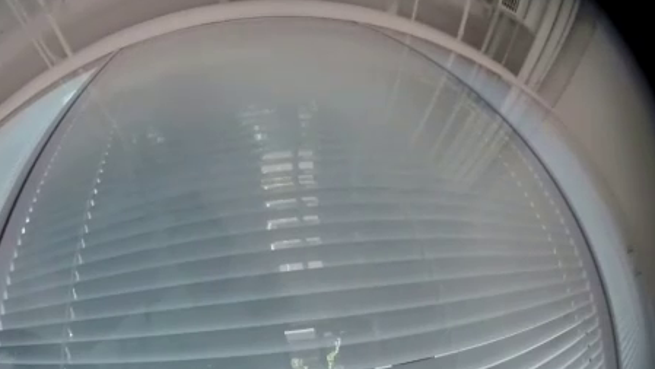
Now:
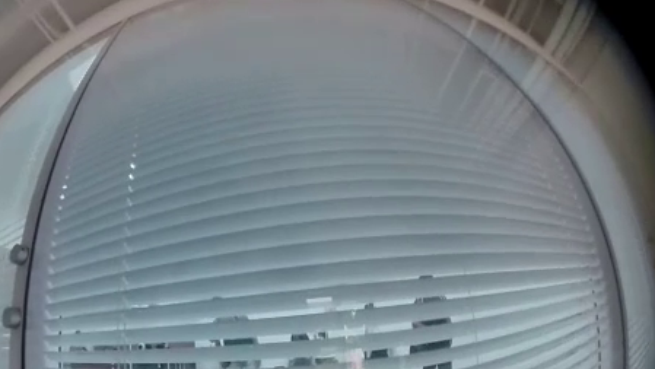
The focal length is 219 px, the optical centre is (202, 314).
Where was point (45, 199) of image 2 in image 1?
[4, 233]
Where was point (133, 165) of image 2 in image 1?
[90, 202]
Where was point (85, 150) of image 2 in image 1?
[49, 183]
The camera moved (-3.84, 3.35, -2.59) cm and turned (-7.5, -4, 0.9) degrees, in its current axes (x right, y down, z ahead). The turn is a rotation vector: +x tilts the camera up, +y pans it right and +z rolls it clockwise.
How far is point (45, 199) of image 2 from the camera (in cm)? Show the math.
Match in image 1: (4, 233)
Lens distortion: too large to triangulate
Depth by eye ~ 30.4 cm
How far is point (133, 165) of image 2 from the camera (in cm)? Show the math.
Match in image 1: (90, 202)
Lens distortion: too large to triangulate
Depth by eye ~ 28.7 cm
